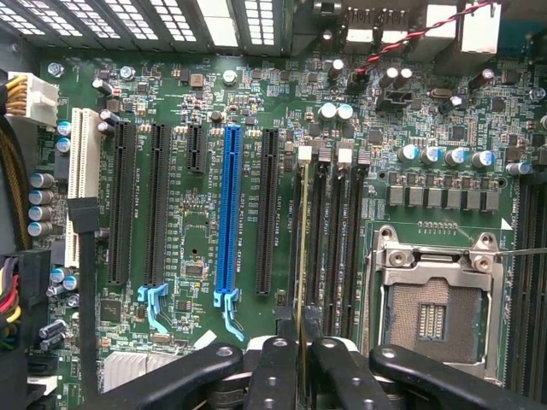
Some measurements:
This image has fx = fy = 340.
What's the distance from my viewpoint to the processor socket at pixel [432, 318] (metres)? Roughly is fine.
0.19 metres or so.
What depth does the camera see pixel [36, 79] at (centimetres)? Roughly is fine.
I'd say 17 centimetres.
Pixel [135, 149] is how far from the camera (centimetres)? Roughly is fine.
The camera is 19 centimetres from pixel [135, 149].
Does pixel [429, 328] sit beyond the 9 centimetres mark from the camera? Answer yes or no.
Yes.
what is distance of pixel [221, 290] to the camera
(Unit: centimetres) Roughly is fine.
Its depth is about 18 centimetres.
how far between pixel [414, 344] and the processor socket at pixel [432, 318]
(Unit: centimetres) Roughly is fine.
Just about 2 centimetres.
